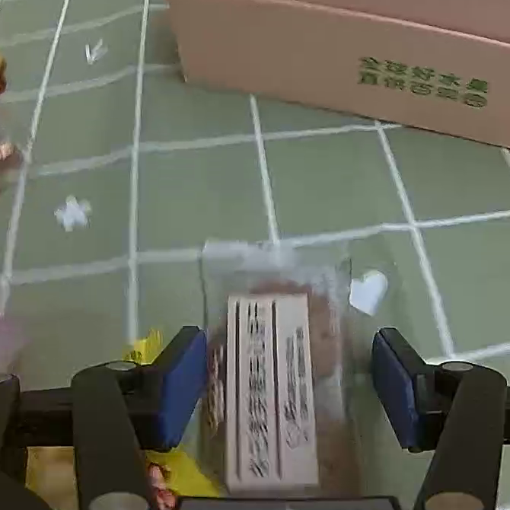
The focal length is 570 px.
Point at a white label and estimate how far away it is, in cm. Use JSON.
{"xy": [269, 377], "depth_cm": 13.9}
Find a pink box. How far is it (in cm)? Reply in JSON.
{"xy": [282, 6], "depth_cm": 19.2}
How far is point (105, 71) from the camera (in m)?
0.248
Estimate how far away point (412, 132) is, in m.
0.220
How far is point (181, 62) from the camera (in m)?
0.248
